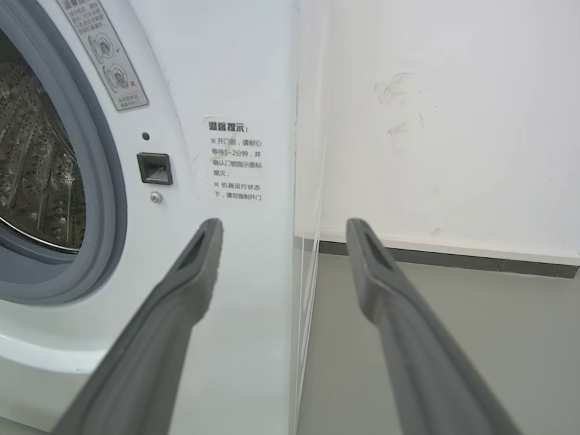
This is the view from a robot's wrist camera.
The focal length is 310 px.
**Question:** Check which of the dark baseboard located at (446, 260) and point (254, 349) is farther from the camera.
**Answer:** The dark baseboard located at (446, 260)

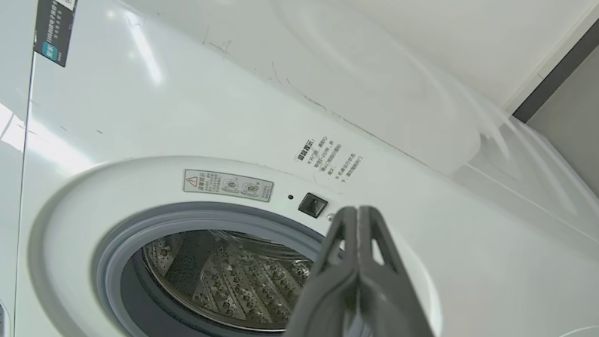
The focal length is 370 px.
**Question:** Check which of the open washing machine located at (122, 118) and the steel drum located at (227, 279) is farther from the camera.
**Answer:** The steel drum

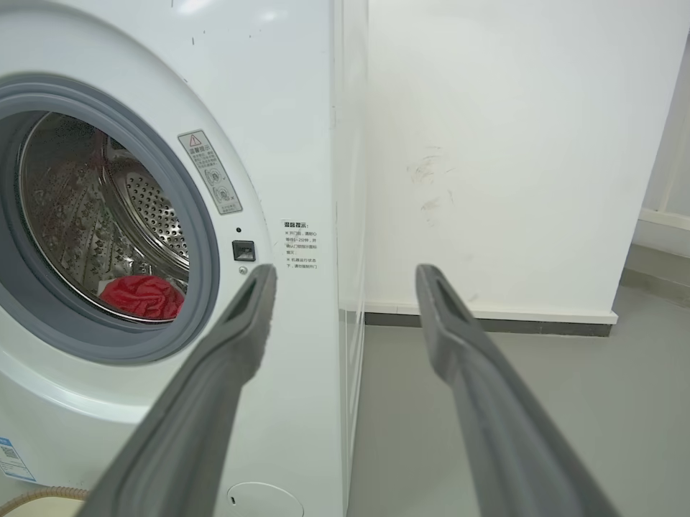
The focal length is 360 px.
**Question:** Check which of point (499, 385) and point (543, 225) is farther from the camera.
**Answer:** Point (543, 225)

